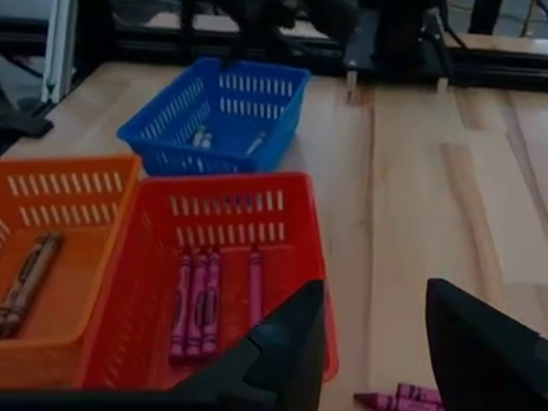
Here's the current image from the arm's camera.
If only the orange tray near x=11, y=199 can move, must it move right to line up with the gripper? Yes.
Would a 3.7 in advance along the gripper axis leave the fingertips short of the level of the orange tray near x=11, y=199? Yes.
